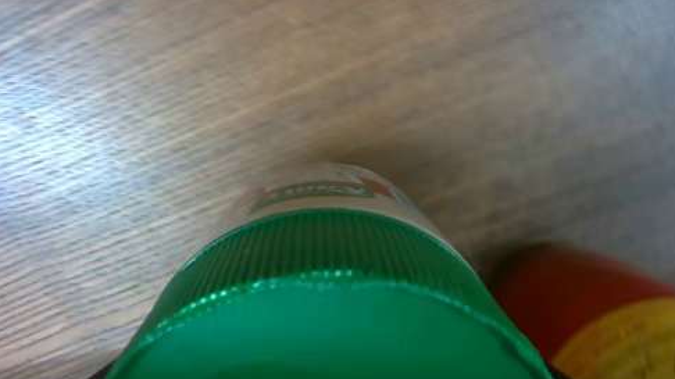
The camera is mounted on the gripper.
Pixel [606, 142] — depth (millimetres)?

155 millimetres

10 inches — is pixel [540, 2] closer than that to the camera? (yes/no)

Yes

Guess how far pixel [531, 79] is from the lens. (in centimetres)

14.9 centimetres

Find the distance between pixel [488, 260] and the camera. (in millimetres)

163 millimetres

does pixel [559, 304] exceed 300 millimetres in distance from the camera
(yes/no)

No

